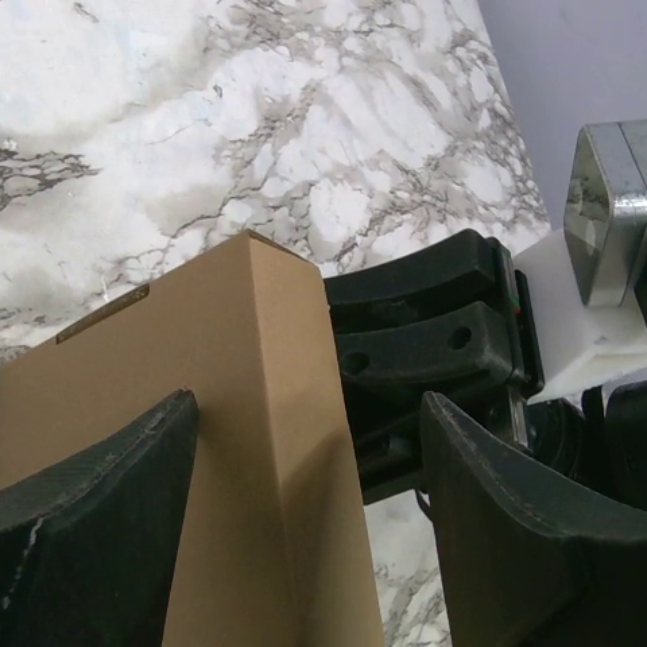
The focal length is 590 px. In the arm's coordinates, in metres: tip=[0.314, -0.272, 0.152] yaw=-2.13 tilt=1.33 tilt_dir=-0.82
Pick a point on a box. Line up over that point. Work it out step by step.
Box: pixel (219, 330)
Where the gripper would land: (70, 456)
Error right in the image ≈ -0.018 m (measured parallel to the ground, though from here the point appears right of the landing spot)
Error up in the image ≈ 0.018 m
Image right, in the arm's axes = (cos(yaw), sin(yaw)) = (cos(-2.13), sin(-2.13)) = (-0.531, -0.848)
Image up, in the arm's axes = (-sin(yaw), cos(yaw)) = (0.848, -0.531)
Move = error right × image right + error up × image up = -0.018 × (-0.531, -0.848) + 0.018 × (0.848, -0.531) = (0.025, 0.006) m
Target = tip + move = (0.314, -0.272) + (0.025, 0.006) = (0.339, -0.266) m
Distance to move = √(0.025² + 0.006²) = 0.026 m
Lined up before moving (within 0.02 m)? 0.026 ≥ 0.02, so no
